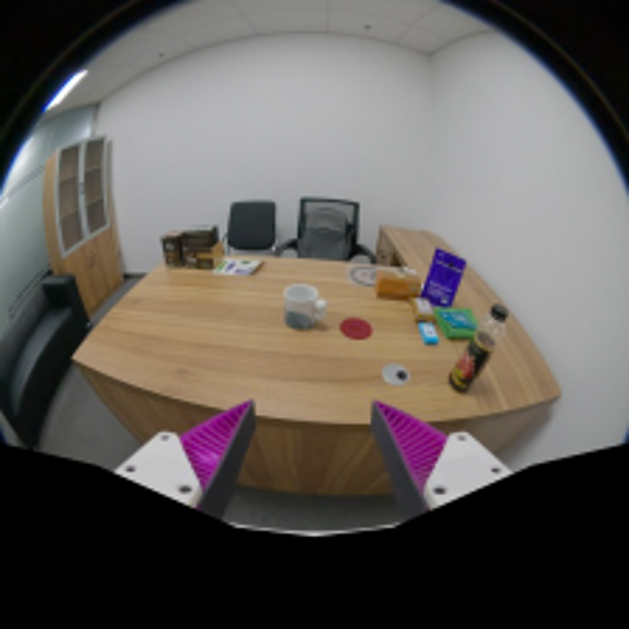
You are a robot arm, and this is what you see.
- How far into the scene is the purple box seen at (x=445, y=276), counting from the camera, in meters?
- 0.760 m.
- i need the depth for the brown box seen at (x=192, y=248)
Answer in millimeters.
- 878 mm.
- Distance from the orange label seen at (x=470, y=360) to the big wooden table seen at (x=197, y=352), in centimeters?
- 64.5 cm.
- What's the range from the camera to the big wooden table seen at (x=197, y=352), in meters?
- 0.561 m.
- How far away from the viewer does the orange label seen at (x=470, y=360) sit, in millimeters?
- 456 mm.
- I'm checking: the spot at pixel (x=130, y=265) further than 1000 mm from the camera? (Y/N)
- Y.
